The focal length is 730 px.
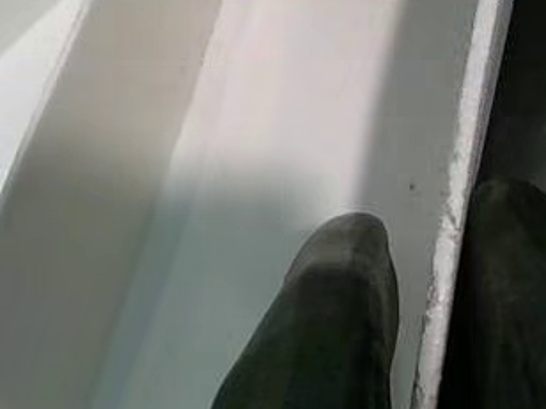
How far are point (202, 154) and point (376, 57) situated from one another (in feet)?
0.141

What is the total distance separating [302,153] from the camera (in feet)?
0.487

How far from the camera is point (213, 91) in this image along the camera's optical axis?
0.163 meters

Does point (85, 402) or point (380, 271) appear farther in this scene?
point (85, 402)

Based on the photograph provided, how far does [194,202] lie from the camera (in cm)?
15.4

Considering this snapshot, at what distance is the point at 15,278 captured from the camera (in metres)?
0.125

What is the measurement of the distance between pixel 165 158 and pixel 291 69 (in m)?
0.034

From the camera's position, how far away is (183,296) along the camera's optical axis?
14.7cm

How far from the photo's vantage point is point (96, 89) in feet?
0.451

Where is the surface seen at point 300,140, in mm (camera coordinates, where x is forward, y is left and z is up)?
(150, -6, 13)

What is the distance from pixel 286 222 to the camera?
0.471ft

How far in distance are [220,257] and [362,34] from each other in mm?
57

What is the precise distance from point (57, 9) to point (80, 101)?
0.217ft

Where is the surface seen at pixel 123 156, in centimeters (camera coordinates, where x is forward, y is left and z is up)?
(14.7, 3.0, 1.0)

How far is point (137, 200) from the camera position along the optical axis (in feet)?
0.497

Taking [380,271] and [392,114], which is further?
[392,114]

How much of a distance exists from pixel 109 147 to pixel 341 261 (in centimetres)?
7.5

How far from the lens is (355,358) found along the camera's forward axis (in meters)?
0.069

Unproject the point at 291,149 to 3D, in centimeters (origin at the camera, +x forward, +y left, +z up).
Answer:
(15.0, -0.4, 1.2)

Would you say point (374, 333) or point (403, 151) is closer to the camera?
point (374, 333)

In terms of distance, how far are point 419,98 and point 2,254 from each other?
80 mm
